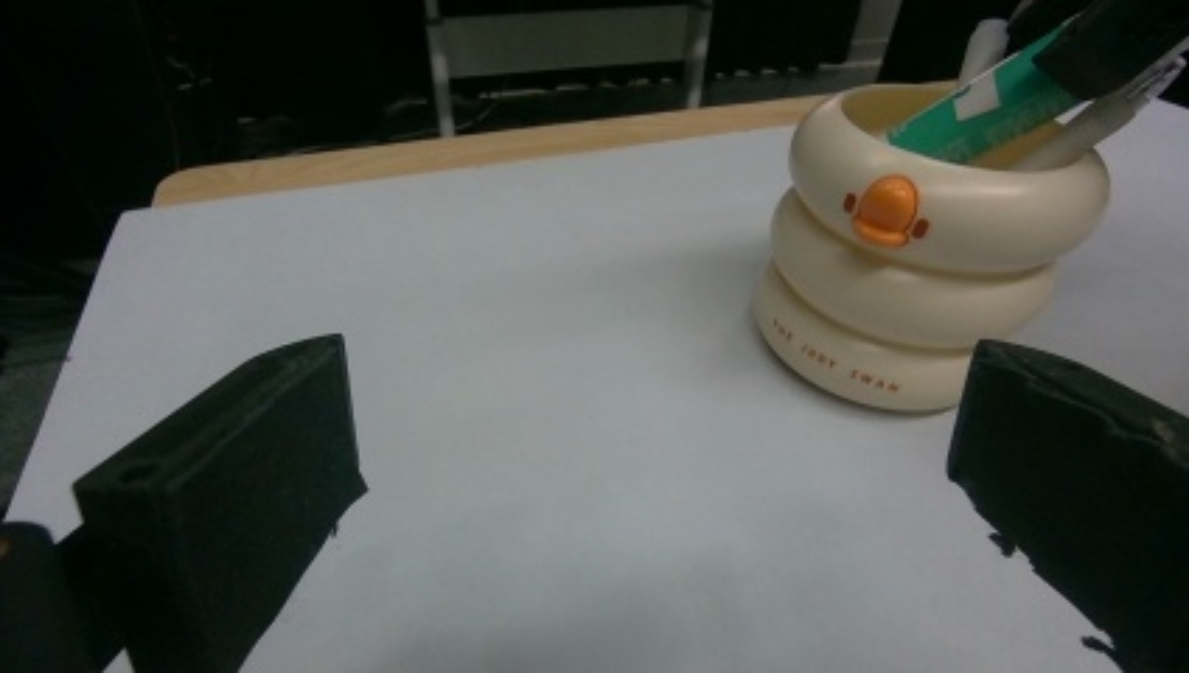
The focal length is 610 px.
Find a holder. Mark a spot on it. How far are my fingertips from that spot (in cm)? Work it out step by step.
Where the fingertips would meet: at (646, 379), depth ≈ 11.4 cm
Holder: at (923, 242), depth ≈ 18.7 cm
Forward = object depth - fingertip depth = 18.7 - 11.4 = 7.3 cm
Right of the fingertips ≈ 9.2 cm
Down from the fingertips ≈ -3.7 cm
Distance = √(forward² + right² + down²) = √(7.3² + 9.2² + (-3.7)²) = 12.3 cm
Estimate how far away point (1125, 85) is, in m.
0.179
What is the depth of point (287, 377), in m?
0.073
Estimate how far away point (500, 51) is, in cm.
163.8
